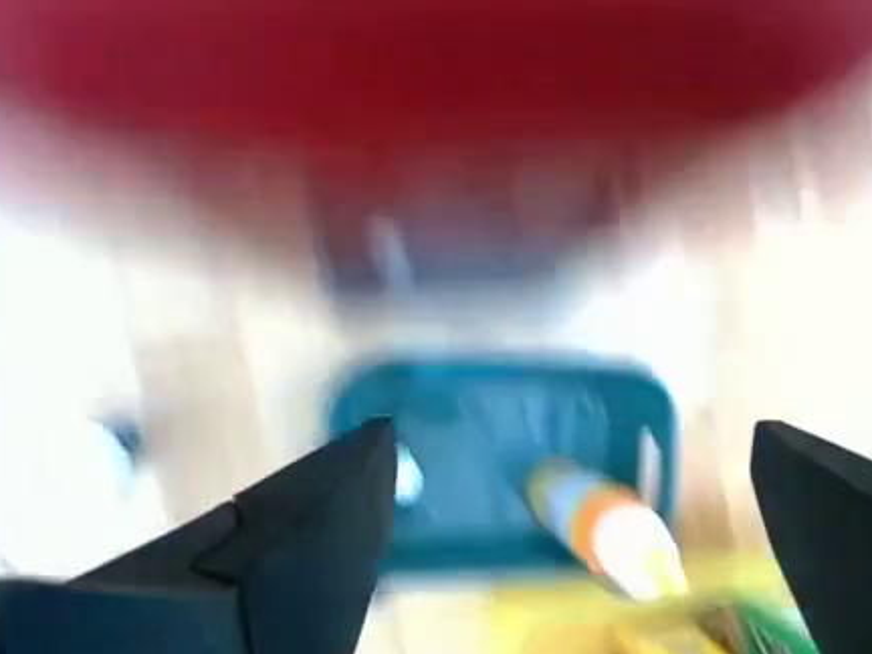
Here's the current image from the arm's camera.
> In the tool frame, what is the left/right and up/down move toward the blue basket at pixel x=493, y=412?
Left: 25 millimetres, down: 97 millimetres
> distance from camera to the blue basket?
335 millimetres
